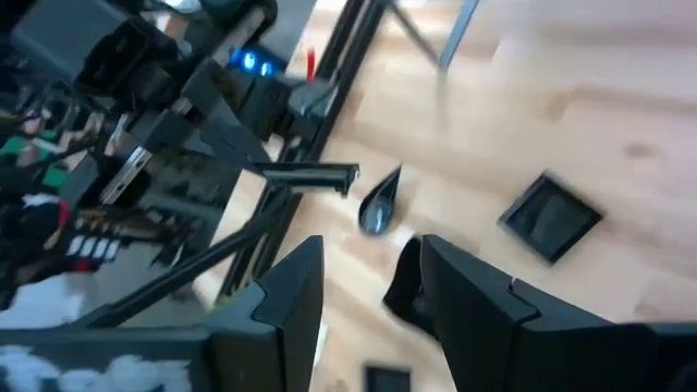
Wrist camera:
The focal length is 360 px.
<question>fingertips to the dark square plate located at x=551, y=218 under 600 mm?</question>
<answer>Yes</answer>
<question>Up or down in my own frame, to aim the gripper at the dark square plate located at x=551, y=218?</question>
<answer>Down</answer>
